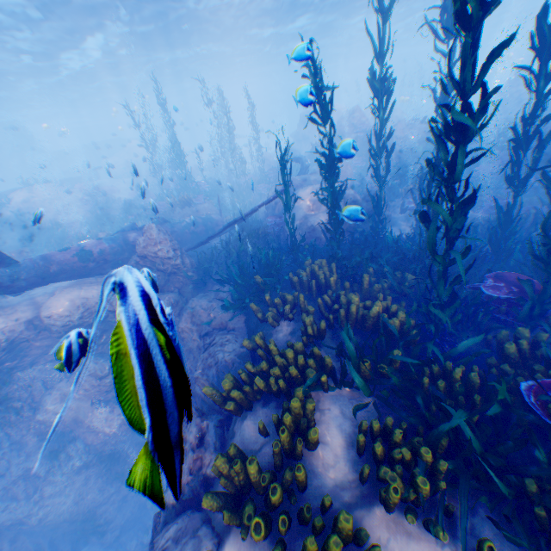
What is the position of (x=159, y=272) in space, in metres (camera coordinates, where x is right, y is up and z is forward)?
(-4.19, 0.11, 9.96)

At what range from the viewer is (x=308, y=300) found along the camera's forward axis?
6.96 m

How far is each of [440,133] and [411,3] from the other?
37230 millimetres

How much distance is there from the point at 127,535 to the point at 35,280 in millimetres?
11650

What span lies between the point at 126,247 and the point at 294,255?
22.4 ft

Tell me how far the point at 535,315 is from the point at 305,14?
31998 millimetres

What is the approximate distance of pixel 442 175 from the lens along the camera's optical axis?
4.06 metres

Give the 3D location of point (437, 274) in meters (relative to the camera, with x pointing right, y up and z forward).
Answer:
(2.84, 0.02, 4.83)

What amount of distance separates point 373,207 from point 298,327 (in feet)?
17.0

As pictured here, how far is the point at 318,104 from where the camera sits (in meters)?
6.07

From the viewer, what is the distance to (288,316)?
6.12m

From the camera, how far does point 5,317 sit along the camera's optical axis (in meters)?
9.15

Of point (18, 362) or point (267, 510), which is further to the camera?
point (18, 362)

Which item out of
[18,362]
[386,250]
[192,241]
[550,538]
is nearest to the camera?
[550,538]

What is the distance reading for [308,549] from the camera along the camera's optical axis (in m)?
2.64

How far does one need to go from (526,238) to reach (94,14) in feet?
88.0

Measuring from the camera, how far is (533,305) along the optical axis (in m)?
5.32

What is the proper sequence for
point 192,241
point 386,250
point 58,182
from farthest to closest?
point 58,182, point 192,241, point 386,250

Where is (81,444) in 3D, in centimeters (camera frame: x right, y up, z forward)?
(-721, -628, 1023)

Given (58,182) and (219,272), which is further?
(58,182)

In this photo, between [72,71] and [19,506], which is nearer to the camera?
[19,506]

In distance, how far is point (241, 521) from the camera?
329cm

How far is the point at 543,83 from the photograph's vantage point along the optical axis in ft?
16.8
